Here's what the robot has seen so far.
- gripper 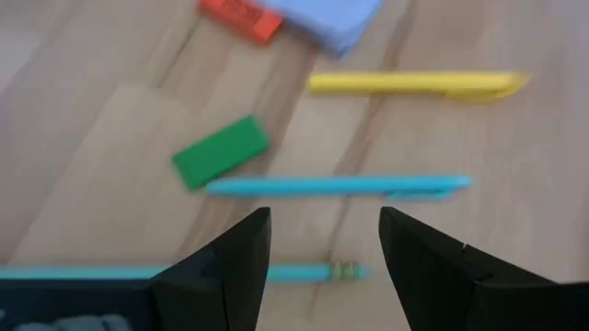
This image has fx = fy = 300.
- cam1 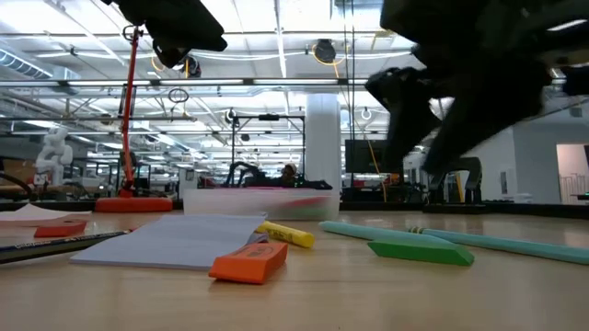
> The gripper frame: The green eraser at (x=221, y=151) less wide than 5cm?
yes
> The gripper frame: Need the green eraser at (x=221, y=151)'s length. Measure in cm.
It's about 5.0cm long.
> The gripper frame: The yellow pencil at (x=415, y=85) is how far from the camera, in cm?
Roughly 17.6cm.
